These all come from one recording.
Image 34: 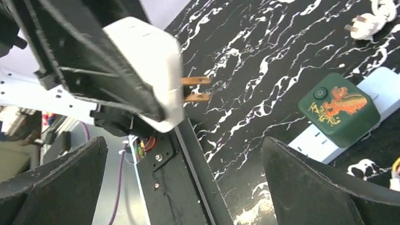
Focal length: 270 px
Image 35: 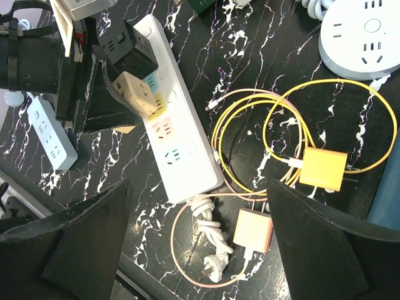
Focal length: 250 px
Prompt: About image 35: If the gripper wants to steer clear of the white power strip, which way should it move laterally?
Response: right

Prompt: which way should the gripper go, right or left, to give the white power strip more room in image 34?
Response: left

